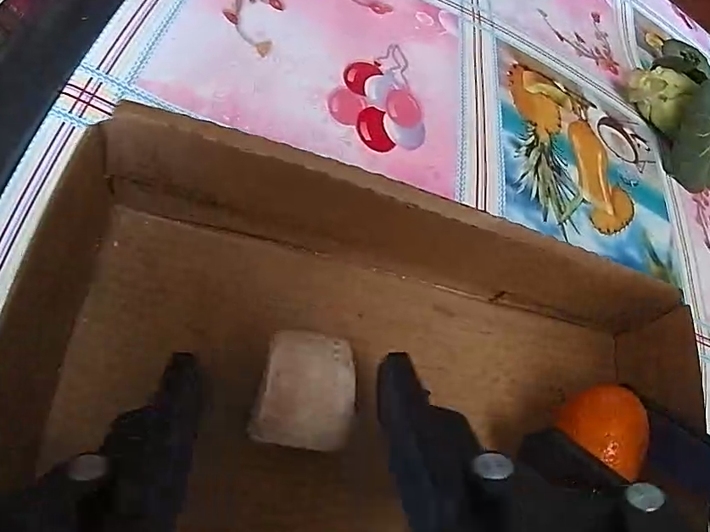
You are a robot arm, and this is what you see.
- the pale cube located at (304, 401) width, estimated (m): 0.02
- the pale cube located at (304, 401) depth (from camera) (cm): 11
